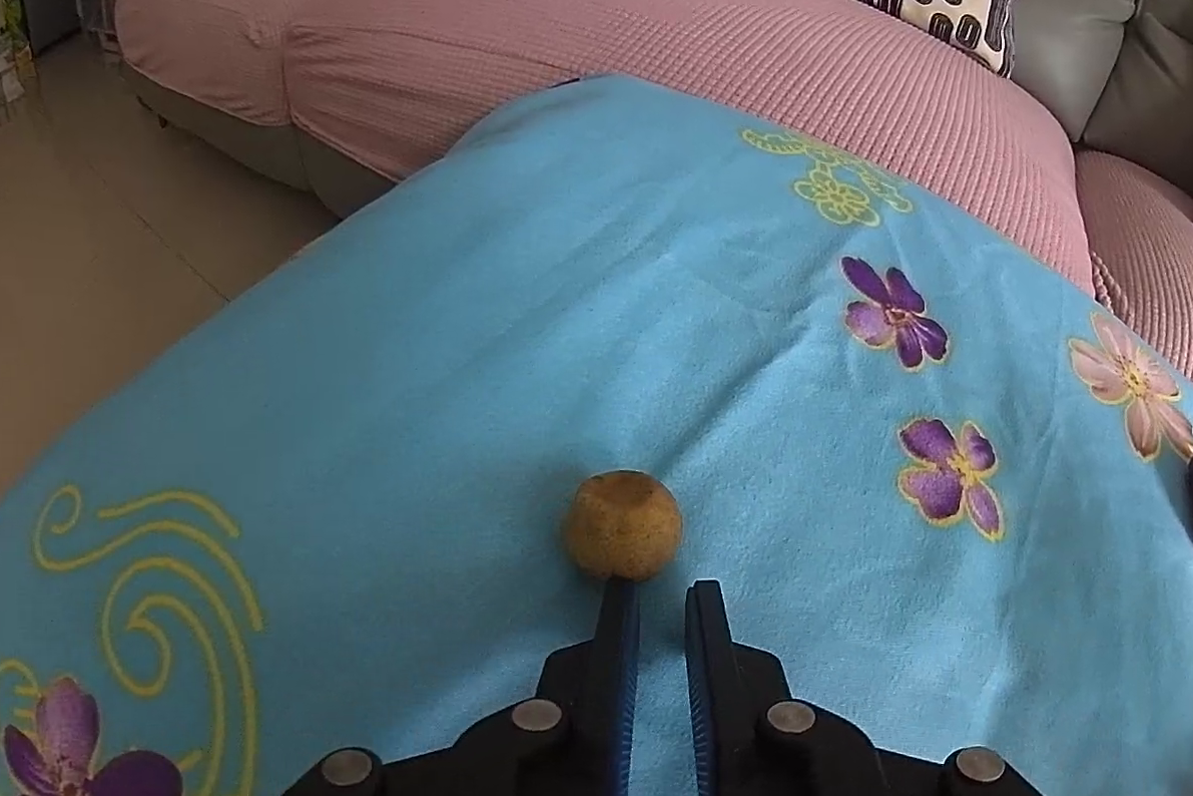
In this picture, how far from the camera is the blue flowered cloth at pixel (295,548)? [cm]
Approximately 11.3 cm.
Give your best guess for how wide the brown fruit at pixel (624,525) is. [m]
Somewhere near 0.024 m.
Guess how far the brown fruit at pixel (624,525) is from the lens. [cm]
I'd estimate 12.1 cm.
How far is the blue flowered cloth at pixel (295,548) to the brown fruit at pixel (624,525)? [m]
Approximately 0.071 m.
